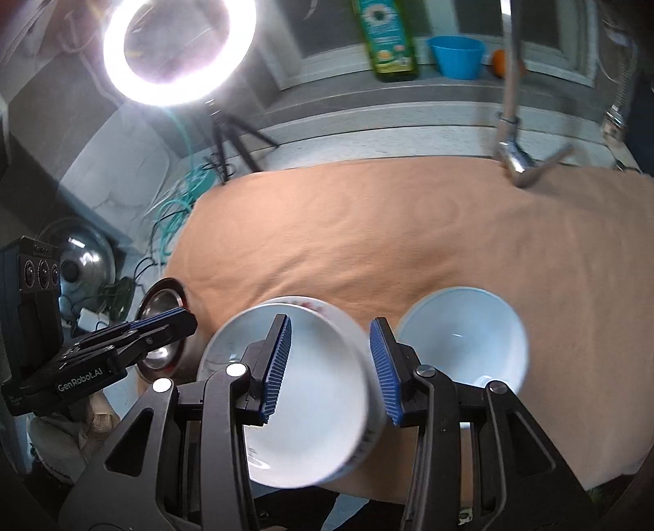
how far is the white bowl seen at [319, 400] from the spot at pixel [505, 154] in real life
13.7 inches.
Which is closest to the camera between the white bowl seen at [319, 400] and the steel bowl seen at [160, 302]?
The white bowl.
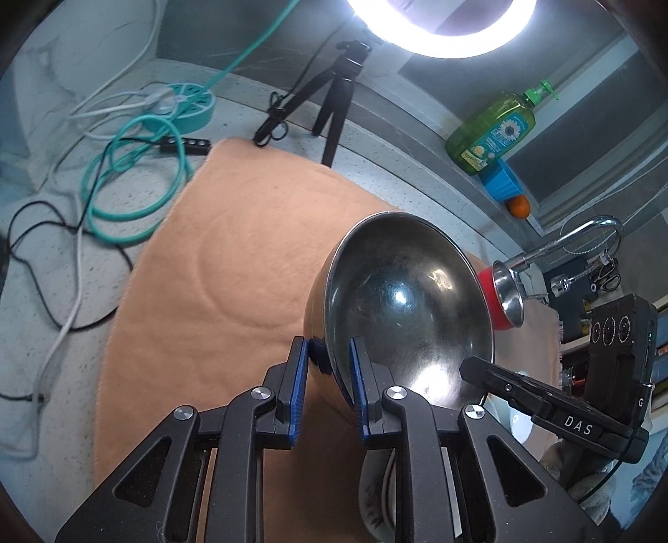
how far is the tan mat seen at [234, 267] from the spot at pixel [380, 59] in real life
18.0 inches.
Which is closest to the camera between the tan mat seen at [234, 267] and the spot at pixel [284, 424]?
The spot at pixel [284, 424].
